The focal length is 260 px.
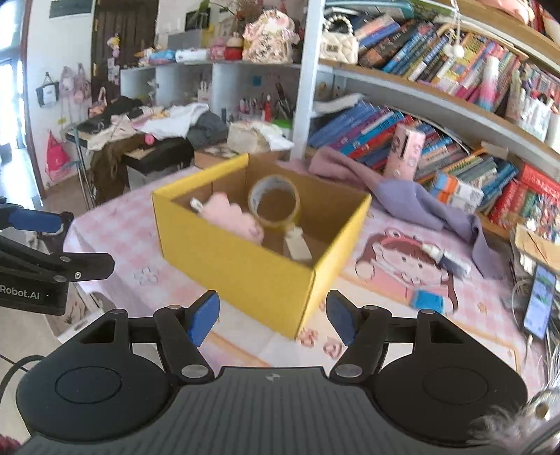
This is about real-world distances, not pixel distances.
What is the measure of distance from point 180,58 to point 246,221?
956 millimetres

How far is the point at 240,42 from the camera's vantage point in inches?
28.81

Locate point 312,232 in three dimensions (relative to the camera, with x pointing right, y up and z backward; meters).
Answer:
(0.076, 0.001, -0.468)

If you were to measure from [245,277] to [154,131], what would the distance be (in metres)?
0.732

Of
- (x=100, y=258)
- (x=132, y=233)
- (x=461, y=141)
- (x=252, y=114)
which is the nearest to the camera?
(x=100, y=258)

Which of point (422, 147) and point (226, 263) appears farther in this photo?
point (422, 147)

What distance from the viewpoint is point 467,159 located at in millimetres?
549

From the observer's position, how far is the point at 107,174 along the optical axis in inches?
29.45

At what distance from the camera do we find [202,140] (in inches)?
31.75

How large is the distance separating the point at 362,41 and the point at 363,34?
2.3 cm

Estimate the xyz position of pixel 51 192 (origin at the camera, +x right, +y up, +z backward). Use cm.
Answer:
(-217.8, 40.7, -189.7)

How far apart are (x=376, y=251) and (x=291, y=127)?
0.536 metres

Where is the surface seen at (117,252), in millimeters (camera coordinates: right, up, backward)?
(-257, -33, -384)

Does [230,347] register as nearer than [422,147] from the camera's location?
Yes

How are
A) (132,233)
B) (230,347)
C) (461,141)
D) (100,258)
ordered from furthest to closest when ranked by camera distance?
(461,141), (132,233), (230,347), (100,258)

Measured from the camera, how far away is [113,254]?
0.380 meters

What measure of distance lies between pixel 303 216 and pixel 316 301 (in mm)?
192

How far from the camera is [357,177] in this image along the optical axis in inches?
24.14

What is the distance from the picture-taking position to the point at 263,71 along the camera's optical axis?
97.9 centimetres

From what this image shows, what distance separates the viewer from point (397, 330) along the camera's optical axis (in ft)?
0.257

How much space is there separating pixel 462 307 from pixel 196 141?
2.777 feet

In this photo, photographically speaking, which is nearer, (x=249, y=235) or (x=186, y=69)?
(x=249, y=235)

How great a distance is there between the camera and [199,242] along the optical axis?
30.4 cm
